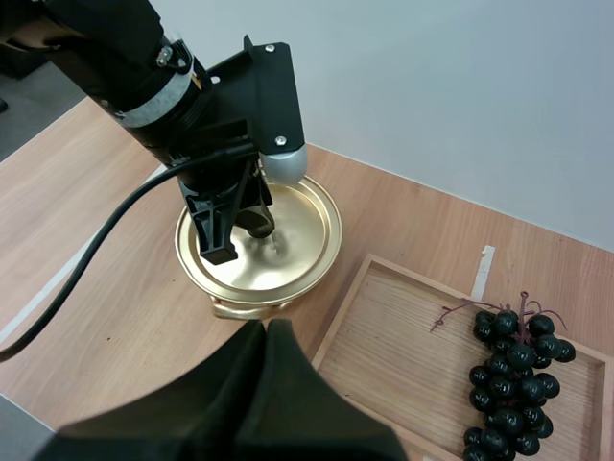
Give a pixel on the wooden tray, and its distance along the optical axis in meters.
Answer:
[384, 327], 0.395 meters

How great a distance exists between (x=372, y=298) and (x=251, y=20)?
0.35 meters

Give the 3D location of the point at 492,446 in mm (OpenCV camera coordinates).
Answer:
(149, 174, 303)

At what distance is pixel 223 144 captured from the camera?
9.37 inches

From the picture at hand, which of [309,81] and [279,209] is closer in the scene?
[279,209]

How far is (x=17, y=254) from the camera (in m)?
0.46

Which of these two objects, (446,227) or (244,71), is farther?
(446,227)

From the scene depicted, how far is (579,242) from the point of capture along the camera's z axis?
0.46 metres

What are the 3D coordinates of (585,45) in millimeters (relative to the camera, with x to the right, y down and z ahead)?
(228, -155, 306)

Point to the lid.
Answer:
[302,241]

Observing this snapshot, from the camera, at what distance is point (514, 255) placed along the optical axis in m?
0.45

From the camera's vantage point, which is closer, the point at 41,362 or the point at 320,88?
the point at 41,362

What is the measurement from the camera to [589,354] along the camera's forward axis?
36.3 cm

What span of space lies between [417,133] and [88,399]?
0.46 m

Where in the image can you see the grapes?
(510,385)

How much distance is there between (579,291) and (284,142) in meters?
0.40

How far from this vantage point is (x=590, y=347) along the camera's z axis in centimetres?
38.9

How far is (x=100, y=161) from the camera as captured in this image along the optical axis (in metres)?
0.54

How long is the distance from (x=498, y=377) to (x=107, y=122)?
2.075 ft

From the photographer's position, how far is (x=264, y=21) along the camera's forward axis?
1.407 feet
